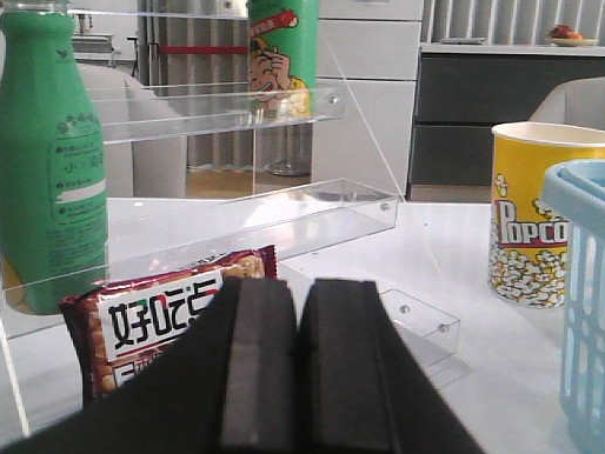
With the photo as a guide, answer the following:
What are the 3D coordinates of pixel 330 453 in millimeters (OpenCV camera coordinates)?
(3, 27, 71)

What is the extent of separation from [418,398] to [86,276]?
12.35 inches

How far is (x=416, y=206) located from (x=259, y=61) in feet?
1.614

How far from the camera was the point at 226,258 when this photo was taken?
1.288 feet

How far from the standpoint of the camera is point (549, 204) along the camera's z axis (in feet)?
1.234

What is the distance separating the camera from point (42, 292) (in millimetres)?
350

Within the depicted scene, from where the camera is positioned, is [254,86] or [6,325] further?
[254,86]

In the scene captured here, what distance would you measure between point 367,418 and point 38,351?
0.504 m

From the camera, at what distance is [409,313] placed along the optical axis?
59.1 cm

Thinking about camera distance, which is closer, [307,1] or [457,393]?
[457,393]

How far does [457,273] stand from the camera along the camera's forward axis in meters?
0.691

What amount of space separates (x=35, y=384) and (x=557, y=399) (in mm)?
410

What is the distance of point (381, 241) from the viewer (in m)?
0.787

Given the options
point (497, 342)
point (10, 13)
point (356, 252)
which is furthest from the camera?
point (356, 252)

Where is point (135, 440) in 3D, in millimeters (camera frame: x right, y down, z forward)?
(-19, 24, 66)

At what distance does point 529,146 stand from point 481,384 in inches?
8.97

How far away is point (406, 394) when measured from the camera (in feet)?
0.268

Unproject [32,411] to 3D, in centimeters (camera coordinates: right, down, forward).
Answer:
(-19.8, 13.4, 43.6)

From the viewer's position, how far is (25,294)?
352 millimetres

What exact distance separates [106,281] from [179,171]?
4.341ft

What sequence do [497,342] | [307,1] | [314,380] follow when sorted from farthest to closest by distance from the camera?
1. [497,342]
2. [307,1]
3. [314,380]

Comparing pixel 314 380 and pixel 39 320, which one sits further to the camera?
pixel 39 320

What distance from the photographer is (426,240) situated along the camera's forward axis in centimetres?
79.2
